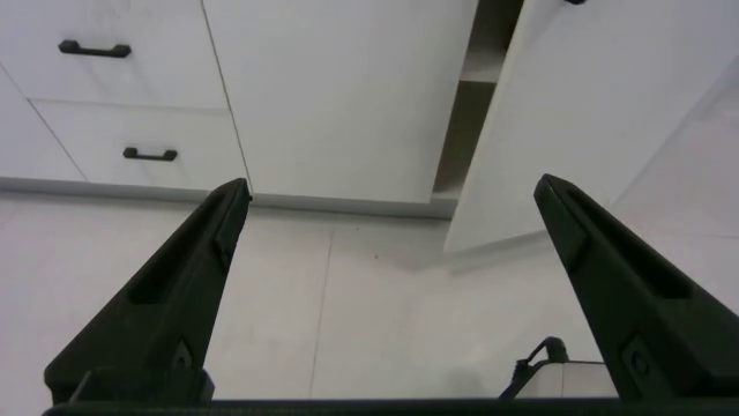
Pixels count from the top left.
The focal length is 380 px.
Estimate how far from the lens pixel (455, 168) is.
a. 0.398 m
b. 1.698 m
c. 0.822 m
c
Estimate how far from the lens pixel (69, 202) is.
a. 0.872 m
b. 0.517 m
a
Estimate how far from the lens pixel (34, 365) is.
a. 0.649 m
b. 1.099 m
a
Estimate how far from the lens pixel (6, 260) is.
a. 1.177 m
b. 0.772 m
b
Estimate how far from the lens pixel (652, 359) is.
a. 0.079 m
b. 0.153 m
a
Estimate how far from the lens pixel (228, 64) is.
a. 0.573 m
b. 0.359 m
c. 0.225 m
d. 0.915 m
a
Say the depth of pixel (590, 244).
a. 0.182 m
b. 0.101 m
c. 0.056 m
b
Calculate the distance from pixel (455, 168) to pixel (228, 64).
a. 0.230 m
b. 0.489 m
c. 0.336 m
b
